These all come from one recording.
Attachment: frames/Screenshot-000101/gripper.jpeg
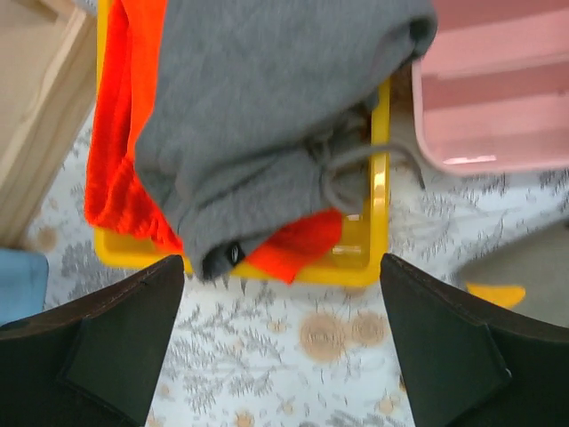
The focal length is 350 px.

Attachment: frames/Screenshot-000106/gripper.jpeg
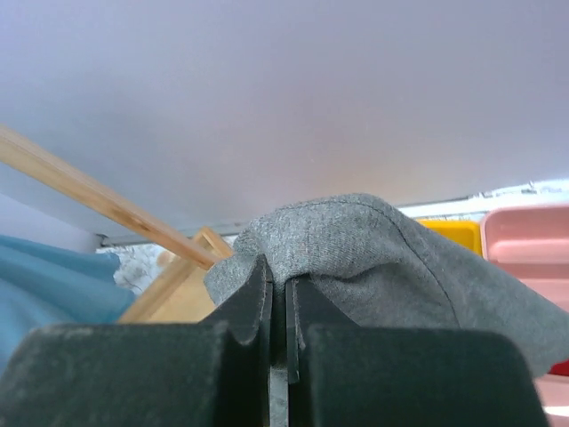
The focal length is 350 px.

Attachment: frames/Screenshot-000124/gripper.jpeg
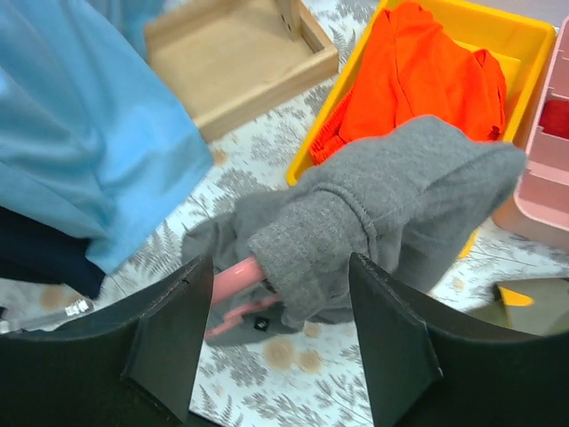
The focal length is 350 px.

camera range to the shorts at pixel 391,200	22.1 centimetres
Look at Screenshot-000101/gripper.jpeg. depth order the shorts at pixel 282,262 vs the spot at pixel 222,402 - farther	the spot at pixel 222,402
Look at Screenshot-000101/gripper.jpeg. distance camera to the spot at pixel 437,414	9.3 centimetres
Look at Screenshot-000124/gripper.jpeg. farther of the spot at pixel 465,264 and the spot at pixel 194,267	the spot at pixel 465,264
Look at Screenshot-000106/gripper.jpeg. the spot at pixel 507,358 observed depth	3.2 centimetres
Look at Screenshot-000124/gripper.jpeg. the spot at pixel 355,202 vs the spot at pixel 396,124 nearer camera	the spot at pixel 355,202
